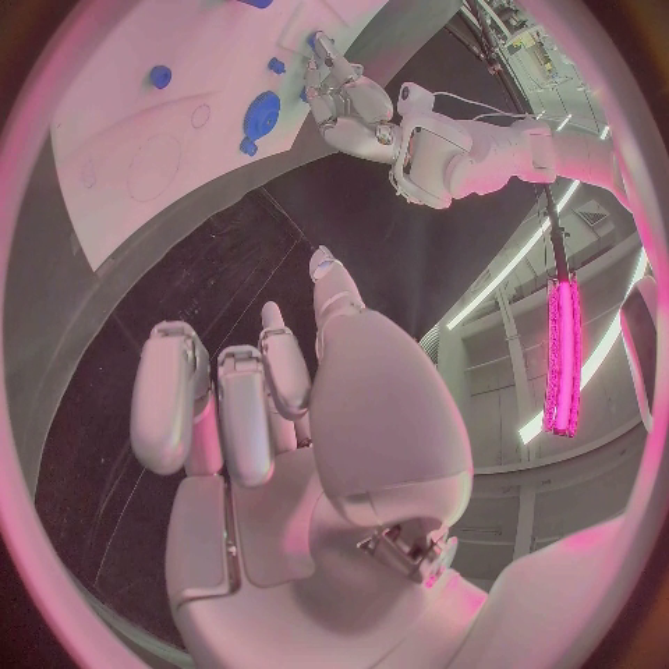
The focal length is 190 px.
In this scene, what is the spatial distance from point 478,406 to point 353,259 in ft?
7.71

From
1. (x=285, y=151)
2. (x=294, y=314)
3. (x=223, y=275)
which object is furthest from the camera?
(x=294, y=314)

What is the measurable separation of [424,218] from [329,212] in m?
0.53

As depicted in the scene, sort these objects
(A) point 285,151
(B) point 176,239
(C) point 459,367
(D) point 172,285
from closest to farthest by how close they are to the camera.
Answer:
(B) point 176,239 < (A) point 285,151 < (D) point 172,285 < (C) point 459,367

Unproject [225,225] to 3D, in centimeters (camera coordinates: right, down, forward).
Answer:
(-46.8, -39.3, 72.4)

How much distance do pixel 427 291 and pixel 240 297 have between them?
1137mm

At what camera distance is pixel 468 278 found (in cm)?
104.9

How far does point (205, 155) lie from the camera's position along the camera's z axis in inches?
6.36

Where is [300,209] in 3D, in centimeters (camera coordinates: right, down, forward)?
(-15.4, -54.4, 94.5)

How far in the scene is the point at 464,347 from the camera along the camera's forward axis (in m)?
2.33

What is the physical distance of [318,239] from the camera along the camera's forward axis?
1.04m

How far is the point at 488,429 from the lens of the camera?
1.73m

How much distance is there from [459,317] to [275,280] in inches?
87.88

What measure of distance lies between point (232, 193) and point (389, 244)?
3.076ft

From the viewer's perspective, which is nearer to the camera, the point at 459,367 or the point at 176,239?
the point at 176,239

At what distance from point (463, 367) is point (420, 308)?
1.55m

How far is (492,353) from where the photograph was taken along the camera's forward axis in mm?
2032

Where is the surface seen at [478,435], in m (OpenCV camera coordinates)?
(1.875, 1.021, 1.778)

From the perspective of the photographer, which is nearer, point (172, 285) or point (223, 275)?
point (172, 285)

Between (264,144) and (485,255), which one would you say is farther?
(485,255)

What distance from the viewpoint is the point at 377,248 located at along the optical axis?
1.05 meters

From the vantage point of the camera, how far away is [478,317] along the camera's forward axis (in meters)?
2.34

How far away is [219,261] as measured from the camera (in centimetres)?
69.9
